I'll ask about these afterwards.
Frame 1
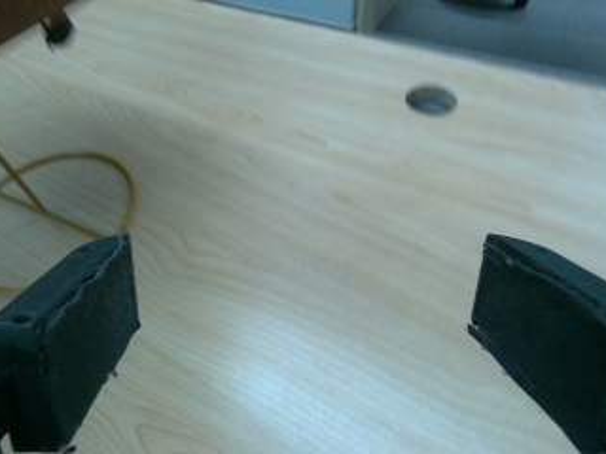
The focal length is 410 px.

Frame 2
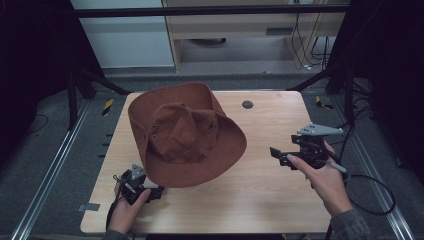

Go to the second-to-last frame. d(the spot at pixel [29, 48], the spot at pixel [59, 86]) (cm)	11.8
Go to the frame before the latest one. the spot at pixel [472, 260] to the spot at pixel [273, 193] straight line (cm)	16.1
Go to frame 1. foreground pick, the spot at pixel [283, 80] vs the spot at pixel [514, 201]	spot at pixel [514, 201]
